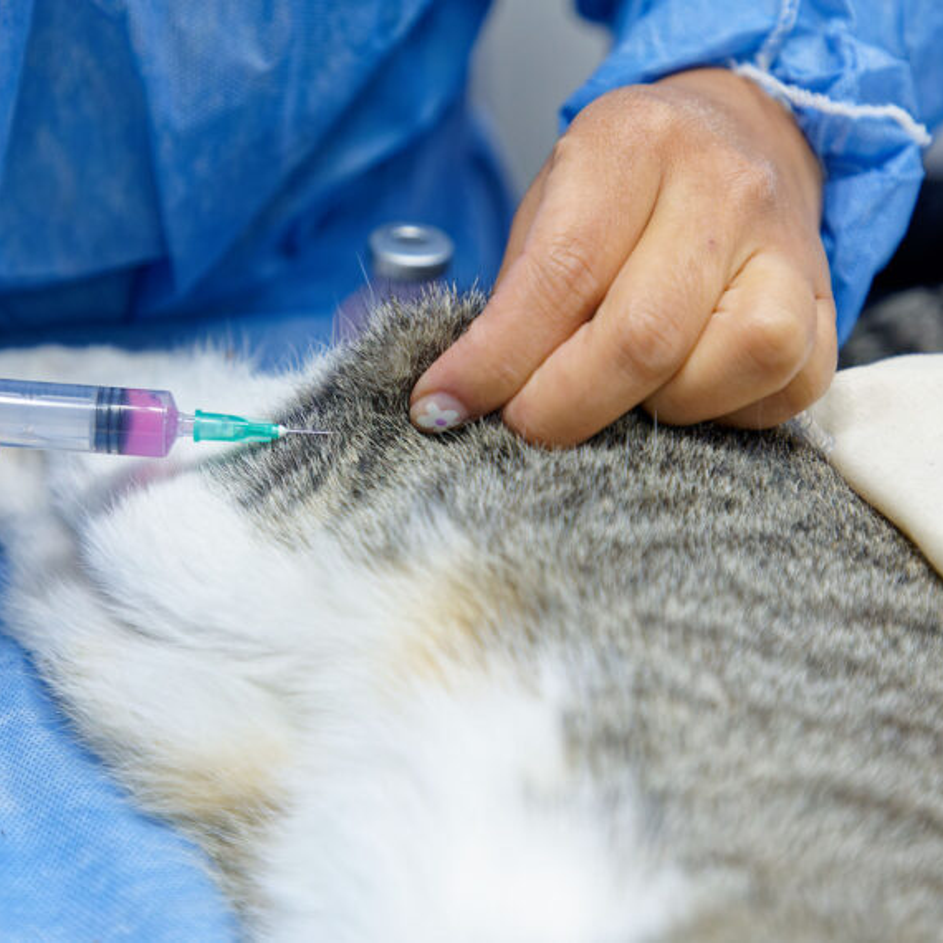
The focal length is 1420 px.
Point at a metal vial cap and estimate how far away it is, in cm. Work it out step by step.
Pixel: (409, 252)
Endpoints: (368, 250), (450, 253)
Apparent size = sqrt((450 - 368)**2 + (253 - 250)**2) = 82 px
True size ~ 2.0 cm
Depth = focal length * true size / apparent size = 1420 * 2.0 / 82 = 34.6 cm
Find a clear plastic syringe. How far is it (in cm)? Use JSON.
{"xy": [95, 417], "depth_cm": 25.7}
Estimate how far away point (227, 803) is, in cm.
25.0
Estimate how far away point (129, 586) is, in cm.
26.9
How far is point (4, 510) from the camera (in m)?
0.305
